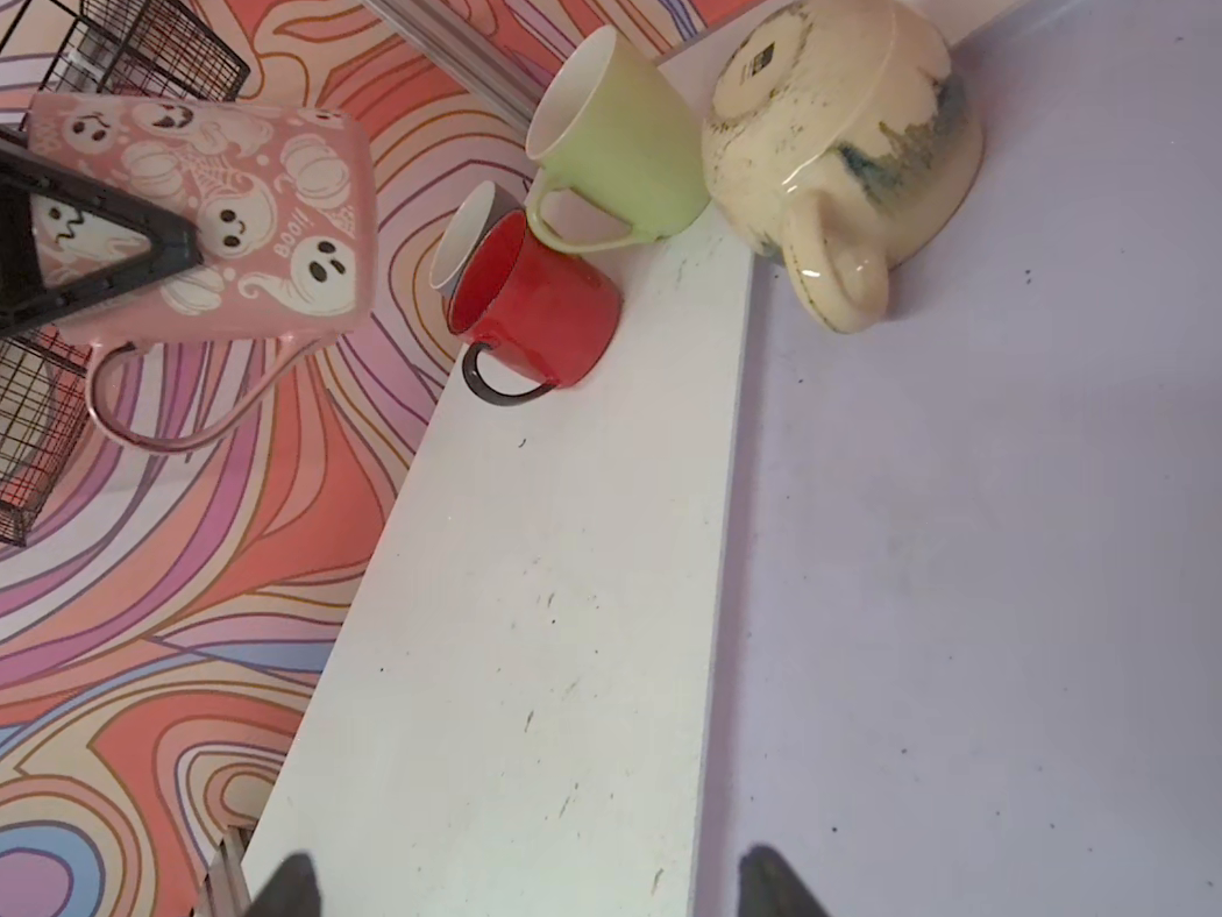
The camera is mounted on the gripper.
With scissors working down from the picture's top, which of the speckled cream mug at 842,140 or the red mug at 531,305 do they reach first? the speckled cream mug
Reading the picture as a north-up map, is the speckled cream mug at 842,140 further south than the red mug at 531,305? no
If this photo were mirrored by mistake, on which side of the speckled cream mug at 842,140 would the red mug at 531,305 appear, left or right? right
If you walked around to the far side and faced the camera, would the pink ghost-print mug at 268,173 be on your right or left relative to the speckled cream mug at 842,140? right
